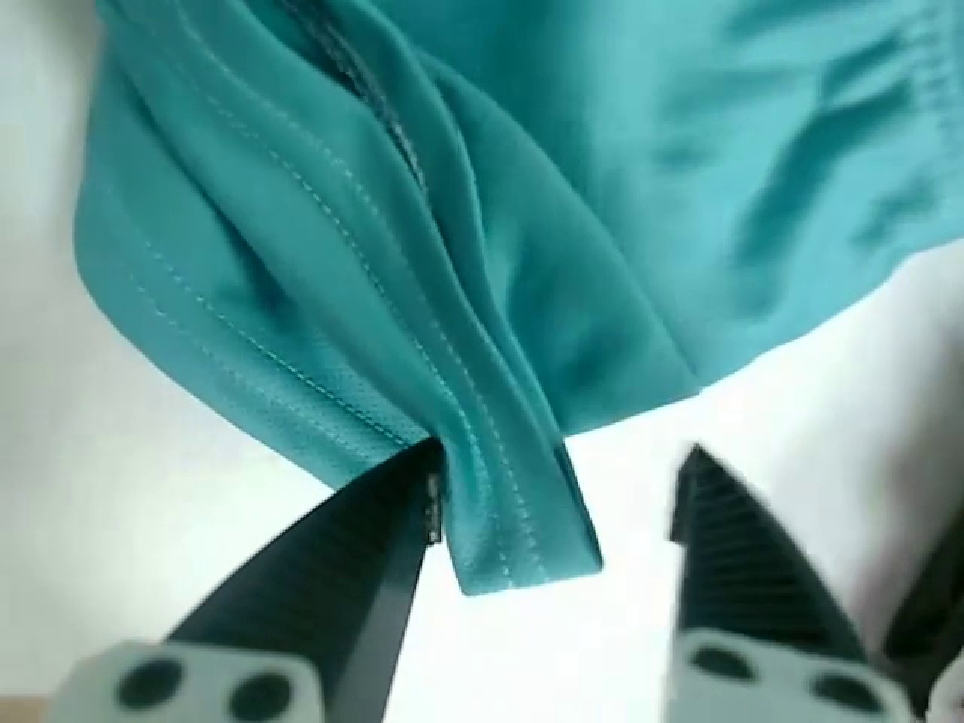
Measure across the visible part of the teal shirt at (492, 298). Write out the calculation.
Physical span ≈ 15.3 cm
Opposite edges: (95, 298), (859, 298)
Span in pixels = 859 − 95 = 764 px
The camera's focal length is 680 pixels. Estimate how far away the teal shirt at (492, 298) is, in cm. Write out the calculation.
Distance = focal length × physical span ÷ span in pixels = 680 × 15.3 ÷ 764 = 13.6 cm
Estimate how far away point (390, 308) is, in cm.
12.8
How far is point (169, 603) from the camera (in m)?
0.15
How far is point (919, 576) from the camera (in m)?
0.17
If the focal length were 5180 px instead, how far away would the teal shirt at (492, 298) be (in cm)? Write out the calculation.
Distance = focal length × physical span ÷ span in pixels = 5180 × 15.3 ÷ 764 = 103.7 cm
